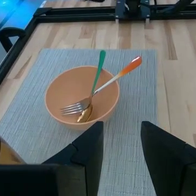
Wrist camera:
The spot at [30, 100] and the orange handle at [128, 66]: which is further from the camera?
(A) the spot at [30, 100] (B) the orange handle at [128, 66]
A
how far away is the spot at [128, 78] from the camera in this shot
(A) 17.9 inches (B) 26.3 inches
A
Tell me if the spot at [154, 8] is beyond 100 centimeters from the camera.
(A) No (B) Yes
A
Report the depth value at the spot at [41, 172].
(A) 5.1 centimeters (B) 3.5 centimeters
B
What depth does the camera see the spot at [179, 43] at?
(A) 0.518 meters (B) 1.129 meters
A
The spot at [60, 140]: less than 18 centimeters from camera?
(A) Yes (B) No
B
